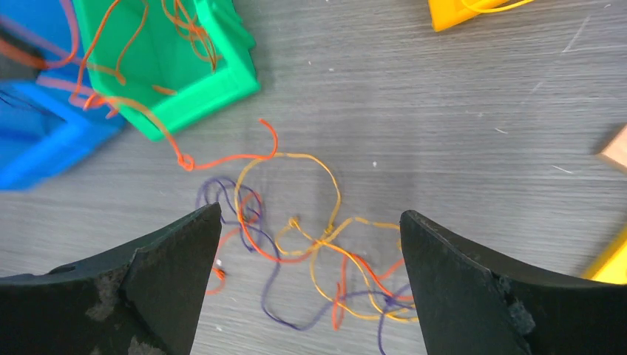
Could a small leftward step, from the camera's view, help line the gripper up with the small wooden block at pixel (612, 154)? Answer: No.
Do you agree or disagree: the gripper isn't to the left of the small wooden block at pixel (612, 154) in the wrist camera image. Answer: Disagree.
